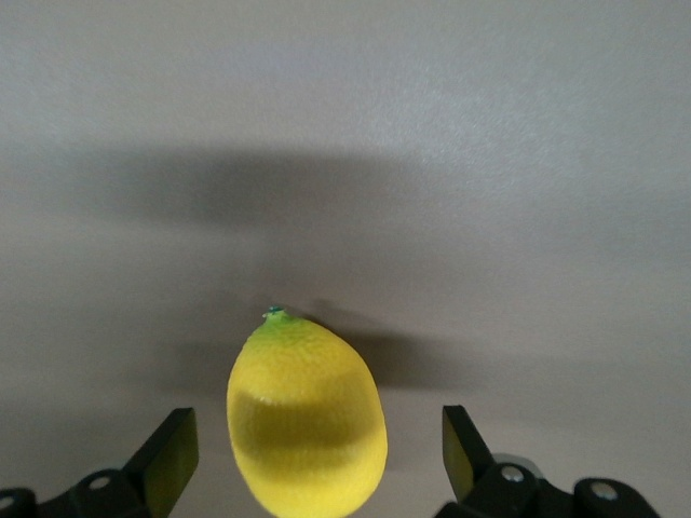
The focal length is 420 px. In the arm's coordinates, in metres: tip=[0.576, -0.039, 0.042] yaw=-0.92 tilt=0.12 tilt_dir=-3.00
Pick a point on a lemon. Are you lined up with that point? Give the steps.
Lemon: at (308, 422)
Where the gripper would land: (320, 412)
Offset right in the image ≈ -0.004 m
Offset up in the image ≈ 0.003 m
Image right, in the arm's axes = (cos(yaw), sin(yaw)) = (cos(-0.92), sin(-0.92)) = (0.606, -0.796)
Image up, in the arm's axes = (-sin(yaw), cos(yaw)) = (0.796, 0.606)
Move = offset right × image right + offset up × image up = -0.004 × (0.606, -0.796) + 0.003 × (0.796, 0.606) = (0.000, 0.005) m
Goal = tip + move = (0.576, -0.039) + (0.000, 0.005) = (0.576, -0.034) m
Distance to move = √(0.000² + 0.005²) = 0.005 m
Lined up (within 0.02 m)? 0.005 < 0.02, so yes
